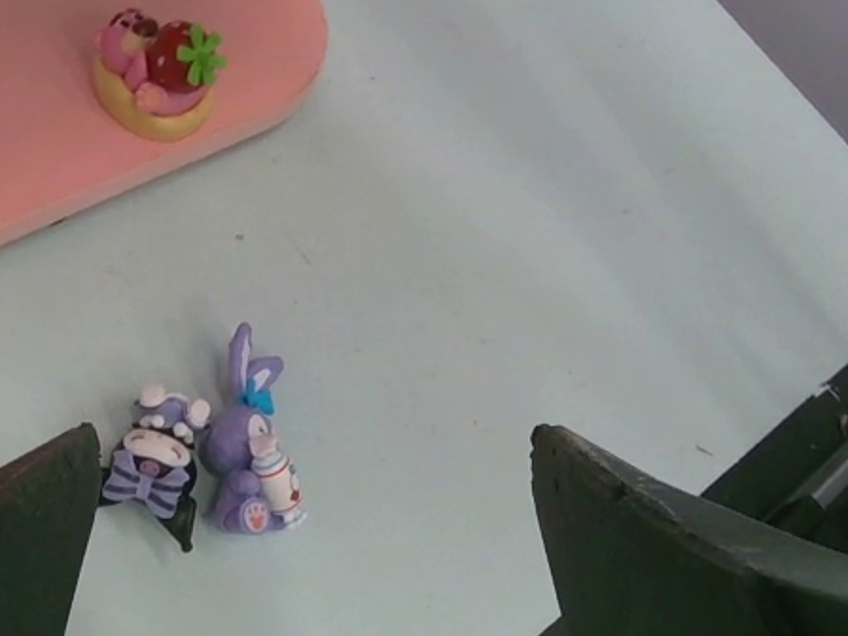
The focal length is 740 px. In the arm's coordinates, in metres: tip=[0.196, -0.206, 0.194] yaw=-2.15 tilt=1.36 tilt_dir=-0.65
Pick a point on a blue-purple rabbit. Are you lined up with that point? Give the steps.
Blue-purple rabbit: pixel (258, 502)
Where the gripper would land if lowered vertically: (187, 593)
Gap right in the picture ≈ 0.022 m
Gap up in the picture ≈ 0.031 m
Picture right, in the arm's axes = (cos(yaw), sin(yaw)) = (cos(-2.15), sin(-2.15)) = (-0.547, -0.837)
Picture up, in the arm's axes = (-sin(yaw), cos(yaw)) = (0.837, -0.547)
Move = gap right · picture right + gap up · picture up = 0.022 · (-0.547, -0.837) + 0.031 · (0.837, -0.547) = (0.014, -0.035) m
Goal = tip + move = (0.196, -0.206) + (0.014, -0.035) = (0.210, -0.241) m
Length of the move = √(0.014² + (-0.035)²) = 0.038 m
Lined up (within 0.02 m)? 0.038 ≥ 0.02, so no
